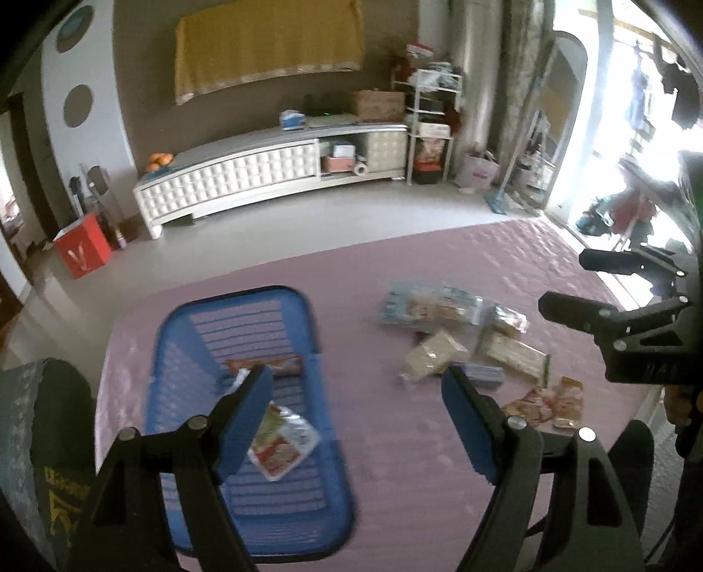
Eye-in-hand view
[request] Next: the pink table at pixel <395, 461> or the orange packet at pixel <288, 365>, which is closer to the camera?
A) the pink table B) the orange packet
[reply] A) the pink table
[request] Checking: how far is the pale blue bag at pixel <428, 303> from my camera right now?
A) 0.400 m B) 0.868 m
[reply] A) 0.400 m
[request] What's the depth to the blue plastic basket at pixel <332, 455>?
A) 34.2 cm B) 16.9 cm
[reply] B) 16.9 cm
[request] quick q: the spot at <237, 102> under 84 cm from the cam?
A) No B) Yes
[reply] A) No
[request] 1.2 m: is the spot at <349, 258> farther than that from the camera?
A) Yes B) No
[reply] B) No
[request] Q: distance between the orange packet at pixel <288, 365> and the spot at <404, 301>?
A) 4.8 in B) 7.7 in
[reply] B) 7.7 in
